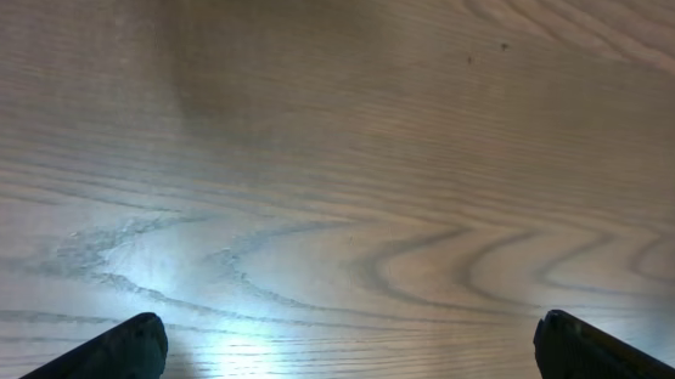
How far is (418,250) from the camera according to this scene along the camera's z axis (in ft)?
1.115

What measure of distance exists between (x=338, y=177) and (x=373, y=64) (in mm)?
91

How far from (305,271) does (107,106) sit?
0.176 meters

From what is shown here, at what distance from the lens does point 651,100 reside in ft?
1.335

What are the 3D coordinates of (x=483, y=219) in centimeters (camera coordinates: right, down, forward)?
(13.4, 2.7, 35.8)

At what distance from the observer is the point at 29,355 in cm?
25.7

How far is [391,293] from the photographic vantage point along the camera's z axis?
337 mm

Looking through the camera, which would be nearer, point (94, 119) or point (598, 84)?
point (94, 119)

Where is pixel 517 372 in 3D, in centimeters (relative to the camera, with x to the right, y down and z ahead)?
(18.8, 19.1, 40.1)

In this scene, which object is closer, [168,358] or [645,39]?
[168,358]

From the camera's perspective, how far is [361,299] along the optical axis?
1.078 feet

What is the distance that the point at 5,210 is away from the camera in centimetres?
24.2

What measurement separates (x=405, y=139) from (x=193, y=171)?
16.3 cm

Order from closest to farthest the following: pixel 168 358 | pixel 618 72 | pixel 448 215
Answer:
pixel 168 358
pixel 448 215
pixel 618 72

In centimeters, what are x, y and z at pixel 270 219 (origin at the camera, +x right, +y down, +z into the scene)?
(-4.9, 2.2, 29.4)

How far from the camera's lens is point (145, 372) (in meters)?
0.088

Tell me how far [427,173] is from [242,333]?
19.5 centimetres

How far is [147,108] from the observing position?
258mm

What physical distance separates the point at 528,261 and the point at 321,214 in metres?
0.222

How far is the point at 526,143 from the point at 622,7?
172mm

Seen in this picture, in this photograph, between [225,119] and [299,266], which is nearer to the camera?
[225,119]

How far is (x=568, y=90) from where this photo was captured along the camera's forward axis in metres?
0.368

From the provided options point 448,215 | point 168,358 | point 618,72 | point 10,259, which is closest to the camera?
point 10,259
